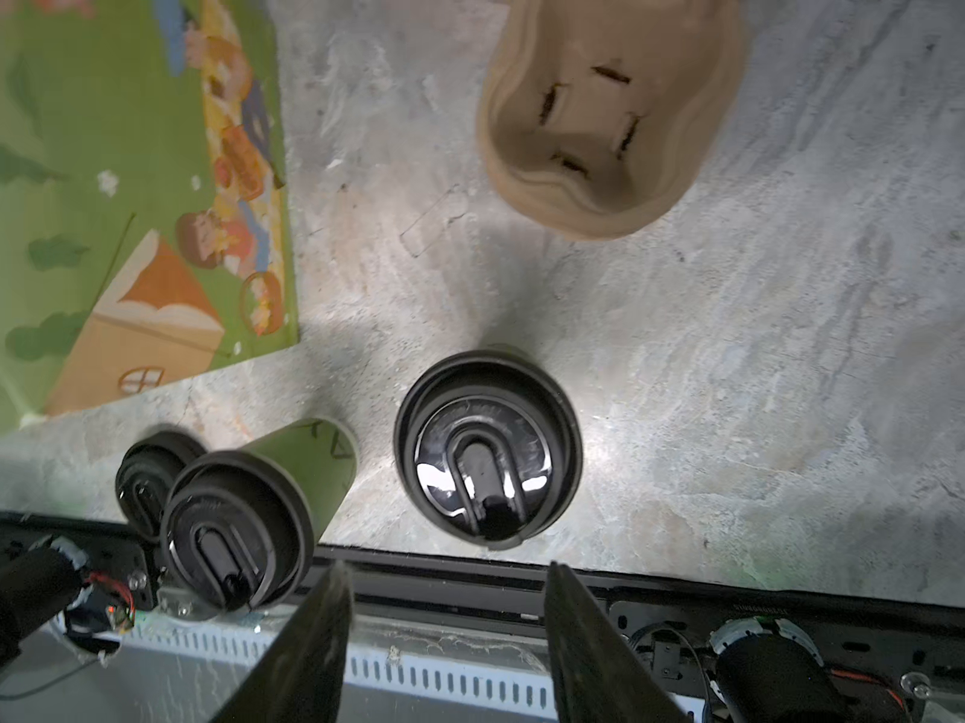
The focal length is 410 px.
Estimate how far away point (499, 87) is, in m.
0.19
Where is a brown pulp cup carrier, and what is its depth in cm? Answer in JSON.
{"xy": [602, 125], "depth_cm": 22.3}
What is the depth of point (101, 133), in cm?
17.7
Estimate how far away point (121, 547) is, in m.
0.38
